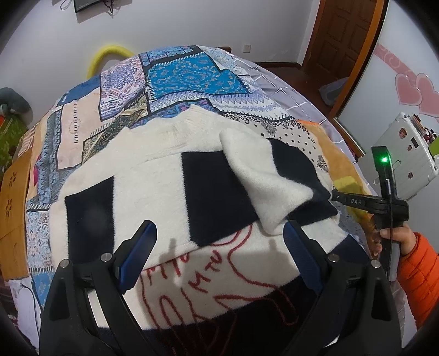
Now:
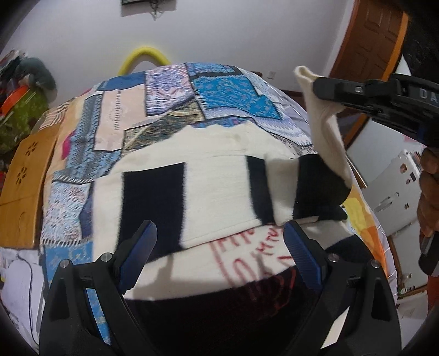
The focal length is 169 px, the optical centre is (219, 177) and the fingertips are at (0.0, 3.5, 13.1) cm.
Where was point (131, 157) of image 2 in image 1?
[72, 178]
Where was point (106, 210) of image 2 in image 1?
[57, 238]
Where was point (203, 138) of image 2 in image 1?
[137, 139]
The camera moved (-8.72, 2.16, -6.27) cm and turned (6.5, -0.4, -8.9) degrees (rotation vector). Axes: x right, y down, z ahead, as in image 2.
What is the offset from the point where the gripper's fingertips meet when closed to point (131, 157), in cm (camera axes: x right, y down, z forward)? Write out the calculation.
Same point in image 1: (72, 178)
Lens distortion: too large to triangulate
Depth ≈ 26.5 cm
Right of the camera ≈ -15.4 cm
Down from the camera ≈ -3.4 cm
Offset = (right, down, depth) - fingertips = (-15.4, -3.4, 26.5) - (0.0, 3.5, 13.1) = (-15.4, -6.9, 13.4) cm
Between the fingers? no
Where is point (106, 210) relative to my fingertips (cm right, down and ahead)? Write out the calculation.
Same point in image 1: (57, 238)
Lens distortion: too large to triangulate
Depth ≈ 20.7 cm
Right of the camera ≈ -16.9 cm
Down from the camera ≈ 5.0 cm
Offset = (right, down, depth) - fingertips = (-16.9, 5.0, 20.7) - (0.0, 3.5, 13.1) = (-16.9, 1.5, 7.6) cm
Between the fingers? no
